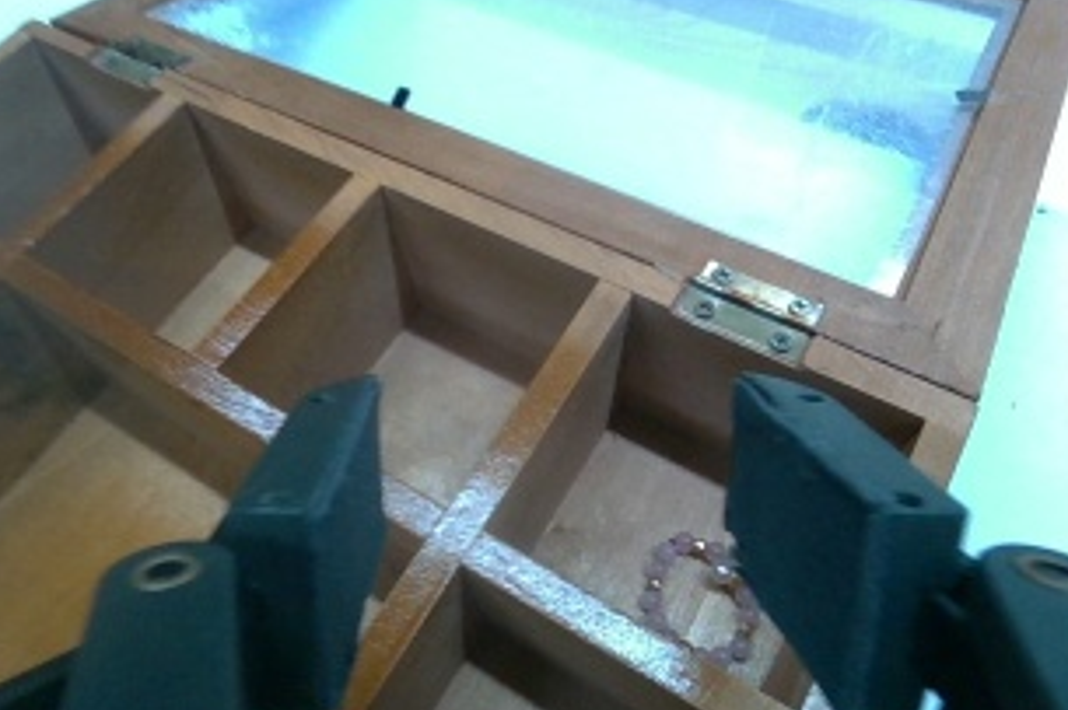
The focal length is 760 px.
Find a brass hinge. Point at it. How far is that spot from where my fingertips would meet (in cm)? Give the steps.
Where the fingertips would meet: at (549, 435), depth ≈ 11.2 cm
Brass hinge: at (740, 309), depth ≈ 14.6 cm
Forward = object depth - fingertip depth = 14.6 - 11.2 = 3.4 cm
Right of the fingertips ≈ 3.9 cm
Down from the fingertips ≈ -2.2 cm
Distance = sqrt(forward^2 + right^2 + down^2) = sqrt(3.4^2 + 3.9^2 + (-2.2)^2) = 5.6 cm
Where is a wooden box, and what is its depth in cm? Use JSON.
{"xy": [131, 246], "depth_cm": 19.8}
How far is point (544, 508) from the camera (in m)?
0.16
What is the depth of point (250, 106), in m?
0.19
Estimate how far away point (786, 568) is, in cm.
8.5
